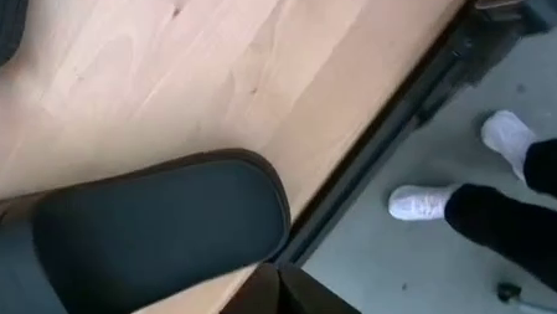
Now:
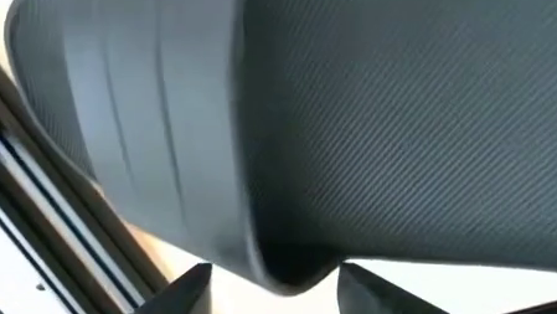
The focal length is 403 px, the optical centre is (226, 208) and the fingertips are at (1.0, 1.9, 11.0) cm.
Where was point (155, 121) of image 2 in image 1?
[11, 285]
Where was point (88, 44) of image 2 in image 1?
out of view
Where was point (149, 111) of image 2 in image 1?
[7, 282]
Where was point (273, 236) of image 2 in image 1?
out of view
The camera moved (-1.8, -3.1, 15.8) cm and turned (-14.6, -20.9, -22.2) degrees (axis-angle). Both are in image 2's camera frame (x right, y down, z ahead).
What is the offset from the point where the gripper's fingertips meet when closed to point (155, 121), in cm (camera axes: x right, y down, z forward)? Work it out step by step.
In image 1: (11, 285)
Lens distortion: too large to triangulate
Depth ≈ 10.4 cm
Right of the camera = (x − centre x) × depth ÷ focal length = (155 − 226) × 10.4 ÷ 403 = -1.8 cm
Down from the camera = (y − centre y) × depth ÷ focal length = (121 − 208) × 10.4 ÷ 403 = -2.2 cm
Offset = (right, down, depth) − fingertips = (-1.8, -2.2, 10.4) − (1.0, 1.9, 11.0) = (-2.8, -4.1, -0.6) cm
Between the fingers? no
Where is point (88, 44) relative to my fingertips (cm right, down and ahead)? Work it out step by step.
In image 1: out of view, so can't triangulate
Depth ≈ 11.2 cm
Right of the camera = (x − centre x) × depth ÷ focal length = (88 − 226) × 11.2 ÷ 403 = -3.8 cm
Down from the camera = (y − centre y) × depth ÷ focal length = (44 − 208) × 11.2 ÷ 403 = -4.6 cm
Offset = (right, down, depth) − fingertips = (-3.8, -4.6, 11.2) − (1.0, 1.9, 11.0) = (-4.8, -6.5, 0.2) cm
Between the fingers? no
